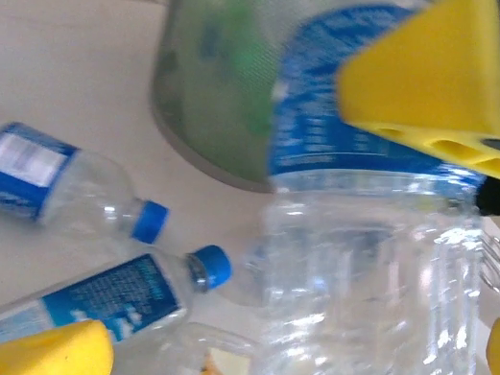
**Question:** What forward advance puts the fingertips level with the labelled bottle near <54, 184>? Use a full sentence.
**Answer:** Measured along the approach axis, the fingertips are short of the labelled bottle near <54, 184> by 142 millimeters.

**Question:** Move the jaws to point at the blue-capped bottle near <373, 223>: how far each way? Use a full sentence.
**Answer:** The gripper is lined up with the blue-capped bottle near <373, 223> once it moves 19 millimeters right and 24 millimeters up.

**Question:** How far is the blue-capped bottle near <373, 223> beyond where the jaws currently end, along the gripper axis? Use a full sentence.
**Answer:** Projected onto the approach axis, the distance from the fingertips to the blue-capped bottle near <373, 223> comes to 16 millimeters.

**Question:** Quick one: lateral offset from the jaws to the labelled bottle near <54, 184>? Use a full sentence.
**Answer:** The lateral move that lines the hand up with the labelled bottle near <54, 184> is 150 millimeters left.

